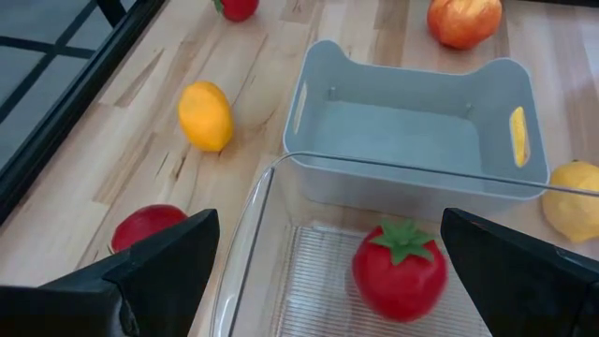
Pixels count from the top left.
narrower than 4 centimeters, the red toy tomato located at (398, 263)? Answer in JSON. -> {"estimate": false}
Which of these two is further from the camera: the red-orange round fruit located at (462, 20), the red toy tomato located at (398, 263)? Answer in JSON. -> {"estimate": "red-orange round fruit"}
